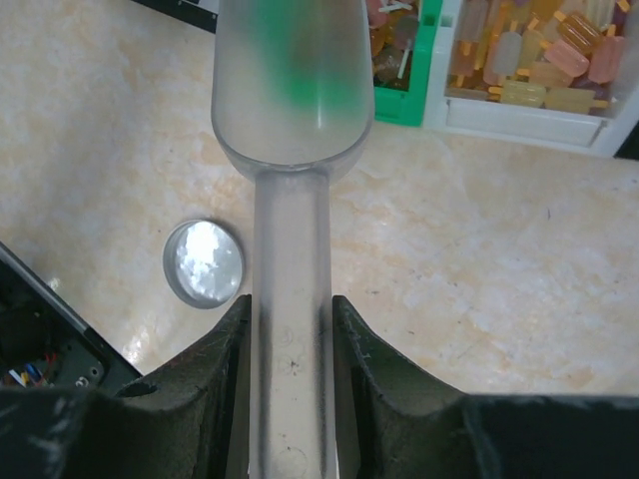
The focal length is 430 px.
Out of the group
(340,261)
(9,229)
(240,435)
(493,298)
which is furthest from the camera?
(9,229)

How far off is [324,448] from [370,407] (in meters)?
0.064

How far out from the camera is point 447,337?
1.153ft

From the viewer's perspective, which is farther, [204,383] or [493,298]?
[493,298]

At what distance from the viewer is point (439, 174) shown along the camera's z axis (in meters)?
0.337

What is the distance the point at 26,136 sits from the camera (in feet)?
1.490

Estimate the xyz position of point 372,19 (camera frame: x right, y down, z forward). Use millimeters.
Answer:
(38, -155, 305)

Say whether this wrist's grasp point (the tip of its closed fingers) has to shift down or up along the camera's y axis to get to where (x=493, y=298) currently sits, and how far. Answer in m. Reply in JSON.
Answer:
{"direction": "down", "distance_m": 0.025}

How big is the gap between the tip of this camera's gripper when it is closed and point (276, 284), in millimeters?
27

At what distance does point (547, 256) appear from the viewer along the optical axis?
0.322 m

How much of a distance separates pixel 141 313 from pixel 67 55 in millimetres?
271

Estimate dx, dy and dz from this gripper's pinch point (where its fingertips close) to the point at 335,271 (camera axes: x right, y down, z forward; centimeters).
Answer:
(2.2, 0.6, 22.4)

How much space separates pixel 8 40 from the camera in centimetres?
44.4

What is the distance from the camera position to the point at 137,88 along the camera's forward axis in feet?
1.331

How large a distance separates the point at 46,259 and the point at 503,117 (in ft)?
1.554

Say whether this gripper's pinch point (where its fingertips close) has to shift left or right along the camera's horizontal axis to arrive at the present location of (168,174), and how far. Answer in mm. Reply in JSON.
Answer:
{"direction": "left", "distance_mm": 136}

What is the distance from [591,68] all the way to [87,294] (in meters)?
0.492

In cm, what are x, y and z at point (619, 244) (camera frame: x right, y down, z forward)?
(21.2, 0.4, 30.8)

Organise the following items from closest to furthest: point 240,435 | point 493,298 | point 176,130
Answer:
1. point 240,435
2. point 493,298
3. point 176,130

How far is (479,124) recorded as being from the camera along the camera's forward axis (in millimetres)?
290

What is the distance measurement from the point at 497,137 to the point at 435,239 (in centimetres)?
9.1

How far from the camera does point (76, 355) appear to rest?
1.507ft

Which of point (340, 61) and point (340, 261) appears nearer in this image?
point (340, 61)

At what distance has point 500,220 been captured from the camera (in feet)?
1.078

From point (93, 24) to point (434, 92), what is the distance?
341 mm

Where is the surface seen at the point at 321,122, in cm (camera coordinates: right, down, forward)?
(0.1, -3.6, 13.1)

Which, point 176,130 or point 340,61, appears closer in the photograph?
point 340,61
